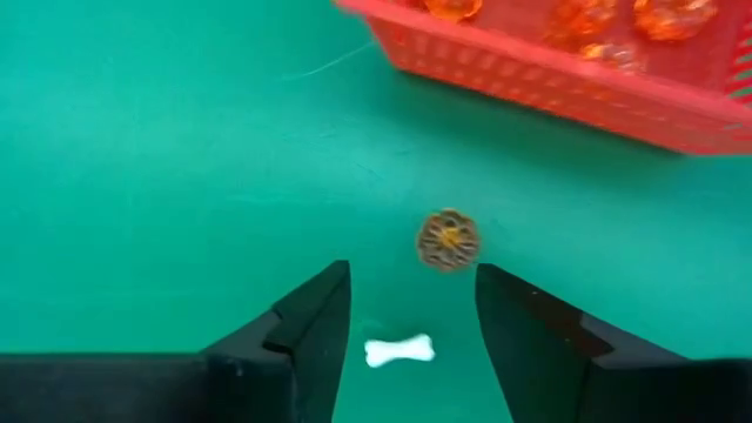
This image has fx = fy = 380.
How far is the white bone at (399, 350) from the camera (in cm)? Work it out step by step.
Physical size ≈ 2.6 cm
Edge pixels: (366, 354), (432, 347)
Size in the image = √((432 − 366)² + (354 − 347)²) = 66 px
Depth = focal length × physical size ÷ size in the image = 380 × 2.6 ÷ 66 = 15.0 cm
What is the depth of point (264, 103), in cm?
15.8
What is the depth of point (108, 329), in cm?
15.9
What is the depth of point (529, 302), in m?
0.078
